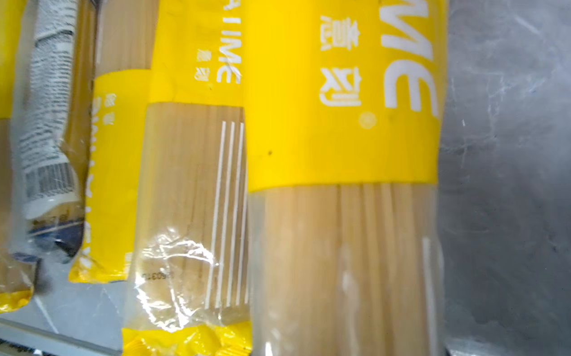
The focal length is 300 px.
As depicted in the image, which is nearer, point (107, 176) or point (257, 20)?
point (257, 20)

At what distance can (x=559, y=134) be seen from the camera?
0.514 feet

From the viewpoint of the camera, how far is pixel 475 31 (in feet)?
0.59

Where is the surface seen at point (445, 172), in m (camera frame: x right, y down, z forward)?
(0.105, -0.003, 0.181)

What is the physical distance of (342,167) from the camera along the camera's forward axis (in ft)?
0.20

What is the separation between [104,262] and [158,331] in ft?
0.21

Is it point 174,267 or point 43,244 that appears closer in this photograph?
point 174,267

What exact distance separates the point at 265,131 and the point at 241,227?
14.0 cm

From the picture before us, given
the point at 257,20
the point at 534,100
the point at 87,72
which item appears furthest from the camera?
the point at 87,72

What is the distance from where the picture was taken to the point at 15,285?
10.92 inches

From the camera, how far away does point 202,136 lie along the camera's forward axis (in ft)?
0.69

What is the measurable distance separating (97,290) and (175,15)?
204mm

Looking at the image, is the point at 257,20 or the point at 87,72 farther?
the point at 87,72

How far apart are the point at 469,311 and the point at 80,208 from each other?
26.8 cm

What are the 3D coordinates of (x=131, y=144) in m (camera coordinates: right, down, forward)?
(-0.102, -0.023, 0.234)

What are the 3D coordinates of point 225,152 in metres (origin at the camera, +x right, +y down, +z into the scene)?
(-0.036, -0.017, 0.209)

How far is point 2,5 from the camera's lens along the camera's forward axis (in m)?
0.31

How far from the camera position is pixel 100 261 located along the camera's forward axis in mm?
234

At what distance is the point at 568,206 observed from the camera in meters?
0.15

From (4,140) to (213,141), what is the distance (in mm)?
189

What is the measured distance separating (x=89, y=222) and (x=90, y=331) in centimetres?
8.7

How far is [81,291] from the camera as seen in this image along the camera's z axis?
0.28 meters

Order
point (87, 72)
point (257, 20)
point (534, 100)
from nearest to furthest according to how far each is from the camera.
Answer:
point (257, 20) → point (534, 100) → point (87, 72)
